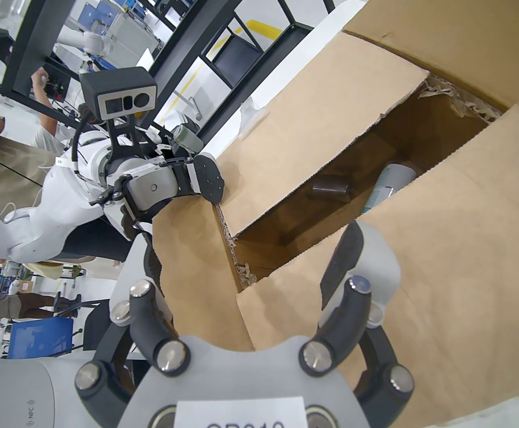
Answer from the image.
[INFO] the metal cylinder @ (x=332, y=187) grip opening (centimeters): 3.7
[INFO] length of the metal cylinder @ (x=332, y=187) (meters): 0.058
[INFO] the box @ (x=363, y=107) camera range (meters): 0.158
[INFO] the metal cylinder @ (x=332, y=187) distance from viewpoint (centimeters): 28.6
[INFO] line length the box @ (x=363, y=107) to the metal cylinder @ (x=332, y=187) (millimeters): 140
